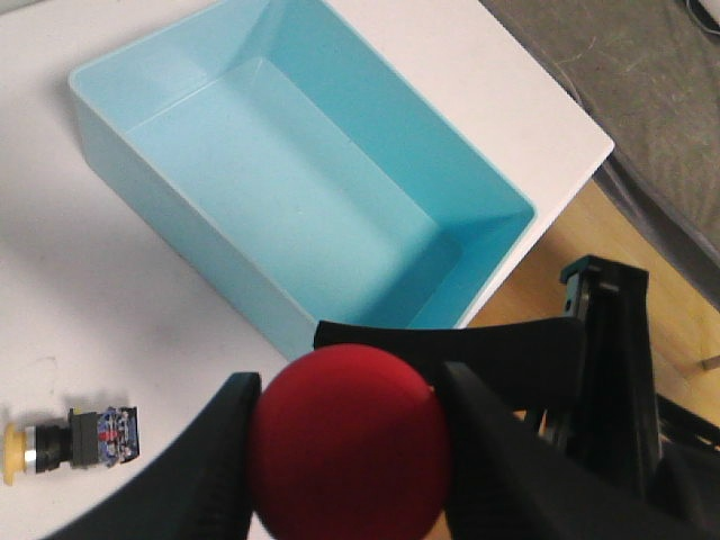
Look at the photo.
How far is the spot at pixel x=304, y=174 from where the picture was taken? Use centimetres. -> 52.5 cm.
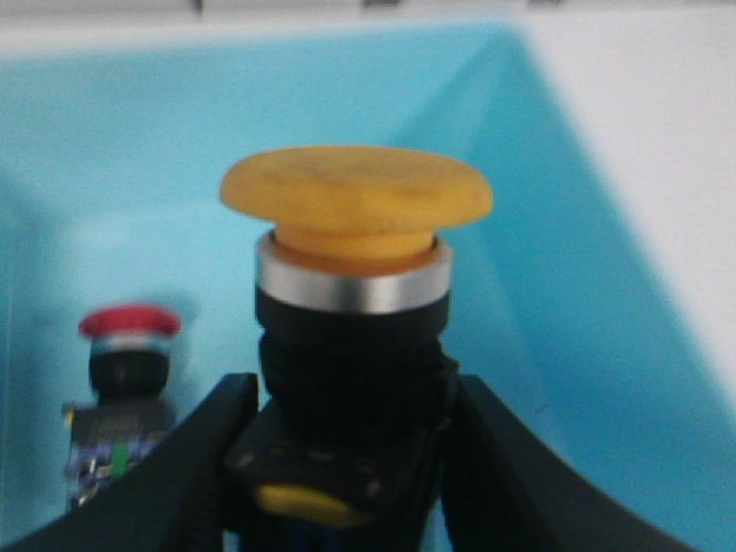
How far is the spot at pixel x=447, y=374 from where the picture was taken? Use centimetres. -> 10.5 cm.
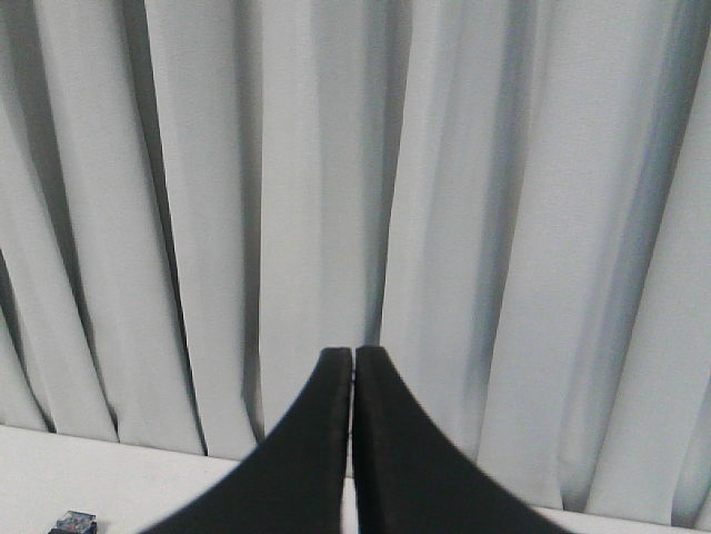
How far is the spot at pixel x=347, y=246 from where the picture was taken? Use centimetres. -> 53.4 cm.
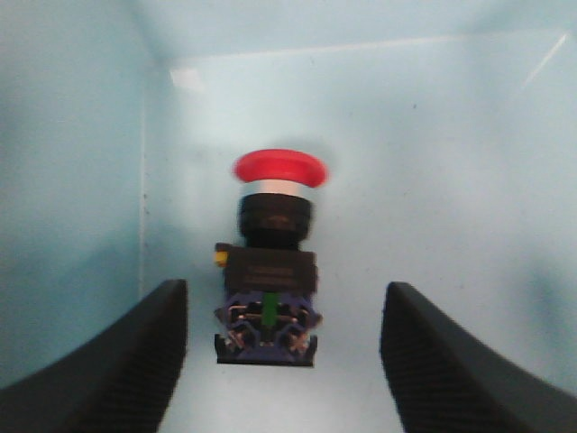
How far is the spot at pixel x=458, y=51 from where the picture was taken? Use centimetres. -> 23.4 cm.
